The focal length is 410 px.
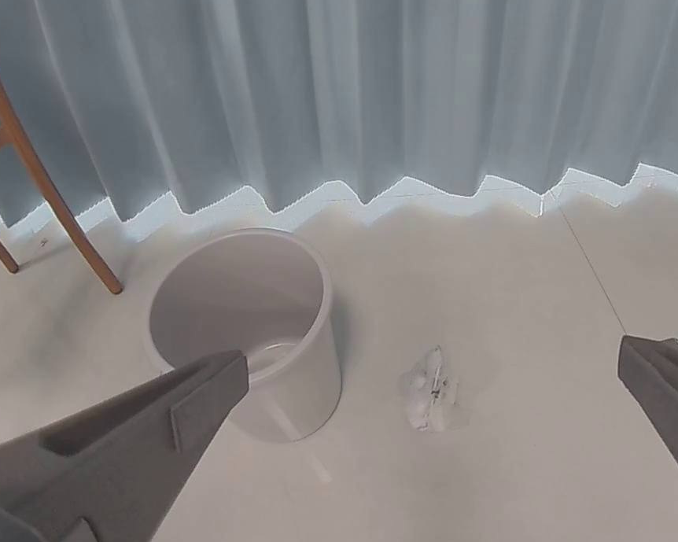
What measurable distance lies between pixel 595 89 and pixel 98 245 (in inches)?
46.59

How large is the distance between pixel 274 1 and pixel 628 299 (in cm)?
83.6

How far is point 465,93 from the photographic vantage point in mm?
671

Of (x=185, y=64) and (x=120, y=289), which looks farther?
(x=120, y=289)

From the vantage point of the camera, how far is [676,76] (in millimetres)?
590

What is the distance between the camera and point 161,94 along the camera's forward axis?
28.60 inches

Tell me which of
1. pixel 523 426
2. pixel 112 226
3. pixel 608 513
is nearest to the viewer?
pixel 608 513

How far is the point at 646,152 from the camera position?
74.3 cm

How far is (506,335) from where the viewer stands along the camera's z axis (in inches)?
25.80

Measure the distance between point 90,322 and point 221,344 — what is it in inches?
13.97

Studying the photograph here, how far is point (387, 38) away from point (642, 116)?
0.568m

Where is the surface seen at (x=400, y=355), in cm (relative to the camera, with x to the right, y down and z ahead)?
(9.6, 13.8, 67.2)

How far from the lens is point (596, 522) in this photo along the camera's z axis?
0.440 meters

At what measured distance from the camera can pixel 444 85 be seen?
0.690 metres

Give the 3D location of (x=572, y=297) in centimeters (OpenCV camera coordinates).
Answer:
(41.4, 6.6, 66.8)

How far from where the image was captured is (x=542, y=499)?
48.1cm

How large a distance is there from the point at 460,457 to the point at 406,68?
67.4 centimetres

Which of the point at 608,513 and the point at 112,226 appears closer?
the point at 608,513

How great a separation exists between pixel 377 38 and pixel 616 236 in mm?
639

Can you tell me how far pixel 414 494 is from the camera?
52.9 centimetres

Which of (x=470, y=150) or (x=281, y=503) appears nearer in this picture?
(x=281, y=503)

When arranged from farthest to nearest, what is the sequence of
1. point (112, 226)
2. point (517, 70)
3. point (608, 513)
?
point (112, 226), point (517, 70), point (608, 513)

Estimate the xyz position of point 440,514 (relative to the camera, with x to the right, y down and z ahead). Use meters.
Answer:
(0.115, 0.323, 0.504)
